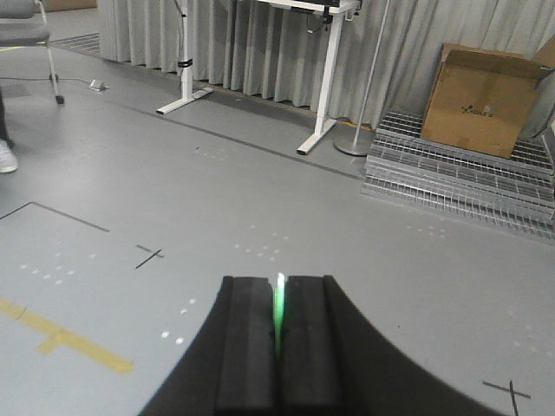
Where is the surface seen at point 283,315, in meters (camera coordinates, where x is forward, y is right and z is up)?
(0.103, 0.002, -0.030)

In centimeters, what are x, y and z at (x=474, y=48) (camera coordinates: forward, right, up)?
(274.4, 126.1, 92.5)

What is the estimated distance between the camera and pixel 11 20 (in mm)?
2668

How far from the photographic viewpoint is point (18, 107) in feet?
8.950

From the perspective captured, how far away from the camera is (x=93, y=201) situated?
75.87 inches

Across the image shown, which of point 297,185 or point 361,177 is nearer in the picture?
point 297,185

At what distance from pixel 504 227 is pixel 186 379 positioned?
236.0 centimetres

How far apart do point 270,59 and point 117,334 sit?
2.368 metres

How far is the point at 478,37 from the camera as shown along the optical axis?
2725mm

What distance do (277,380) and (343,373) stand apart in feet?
0.043

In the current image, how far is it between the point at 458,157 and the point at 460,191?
246 mm

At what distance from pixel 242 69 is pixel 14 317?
2.449m

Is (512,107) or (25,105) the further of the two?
(25,105)

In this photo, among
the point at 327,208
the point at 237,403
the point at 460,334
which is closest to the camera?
the point at 237,403

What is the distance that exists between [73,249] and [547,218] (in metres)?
2.213

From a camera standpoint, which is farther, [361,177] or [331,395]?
[361,177]

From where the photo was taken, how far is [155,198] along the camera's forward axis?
2003 millimetres

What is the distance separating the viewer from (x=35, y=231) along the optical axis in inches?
67.02

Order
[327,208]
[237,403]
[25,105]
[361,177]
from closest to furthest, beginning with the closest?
[237,403] < [327,208] < [361,177] < [25,105]

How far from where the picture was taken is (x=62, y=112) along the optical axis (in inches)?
108.21

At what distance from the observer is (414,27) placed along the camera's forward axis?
277.0cm

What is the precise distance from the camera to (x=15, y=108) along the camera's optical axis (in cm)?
271.0

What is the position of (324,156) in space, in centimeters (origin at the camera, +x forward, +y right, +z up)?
(261.9, 29.5, 22.6)
